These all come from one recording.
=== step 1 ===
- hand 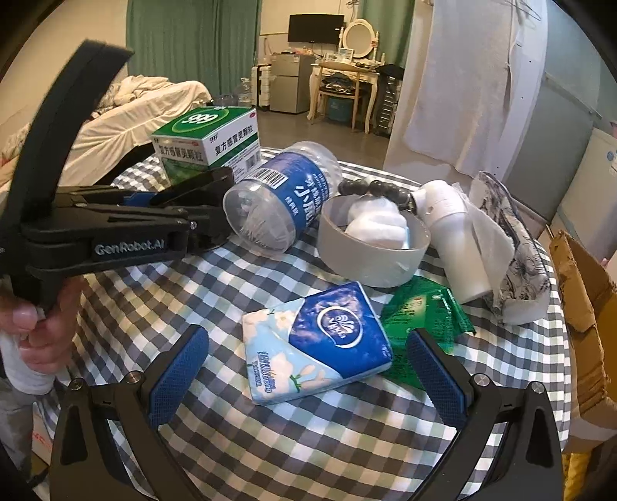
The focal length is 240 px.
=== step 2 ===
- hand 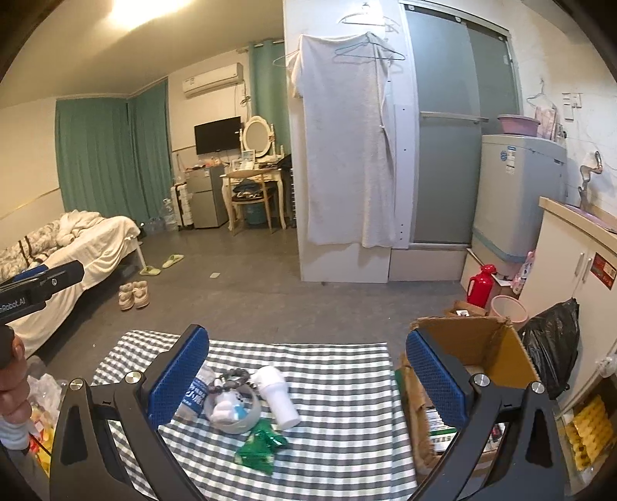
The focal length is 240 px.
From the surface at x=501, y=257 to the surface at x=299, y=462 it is one hundred thirty-three centimetres.
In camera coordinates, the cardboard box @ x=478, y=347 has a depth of thirty-nine centimetres.
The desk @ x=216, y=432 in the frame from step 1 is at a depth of nine centimetres.
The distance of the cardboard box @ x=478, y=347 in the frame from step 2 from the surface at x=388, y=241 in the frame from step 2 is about one hundred eleven centimetres.
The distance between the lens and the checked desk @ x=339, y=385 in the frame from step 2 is thirty-three centimetres.
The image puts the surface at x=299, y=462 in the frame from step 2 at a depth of twenty-two centimetres.
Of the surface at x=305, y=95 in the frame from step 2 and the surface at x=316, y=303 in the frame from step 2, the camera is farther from the surface at x=316, y=303 in the frame from step 2.
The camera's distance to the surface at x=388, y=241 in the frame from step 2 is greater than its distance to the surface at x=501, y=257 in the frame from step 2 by forty-seven centimetres.
